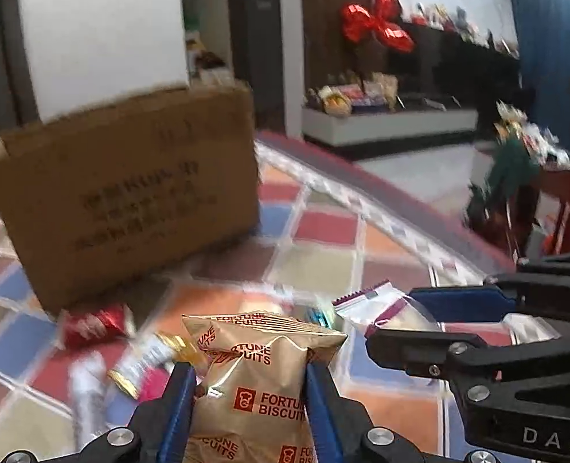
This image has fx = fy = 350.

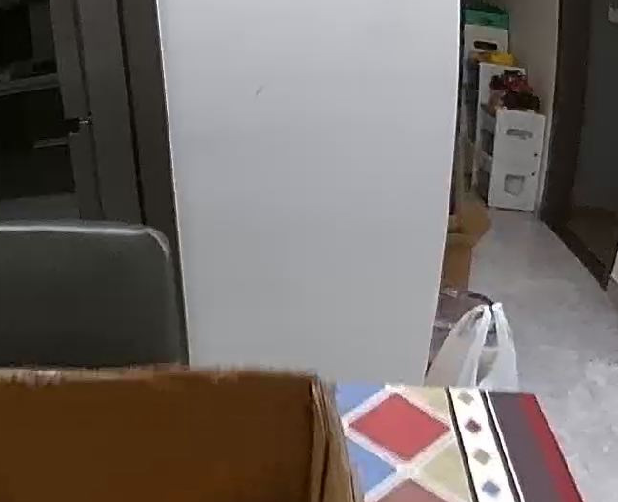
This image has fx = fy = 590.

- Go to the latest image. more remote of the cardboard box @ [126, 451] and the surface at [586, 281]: The surface at [586, 281]
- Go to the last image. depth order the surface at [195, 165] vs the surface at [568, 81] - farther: The surface at [568, 81]
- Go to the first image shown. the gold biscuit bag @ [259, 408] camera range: 10 centimetres
